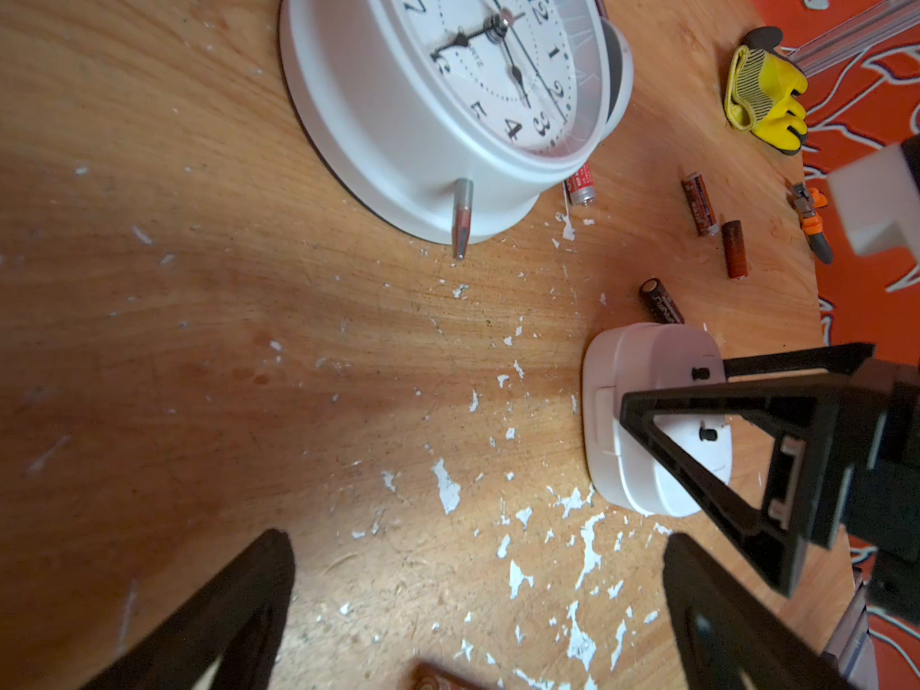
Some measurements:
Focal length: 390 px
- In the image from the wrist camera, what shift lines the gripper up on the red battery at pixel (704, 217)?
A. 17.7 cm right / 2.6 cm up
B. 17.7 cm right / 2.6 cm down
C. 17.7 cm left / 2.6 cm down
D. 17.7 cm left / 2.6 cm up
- A
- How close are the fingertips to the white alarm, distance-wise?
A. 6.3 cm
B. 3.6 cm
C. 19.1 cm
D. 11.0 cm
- D
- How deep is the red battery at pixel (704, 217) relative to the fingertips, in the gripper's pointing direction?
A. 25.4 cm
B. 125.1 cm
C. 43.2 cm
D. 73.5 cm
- A
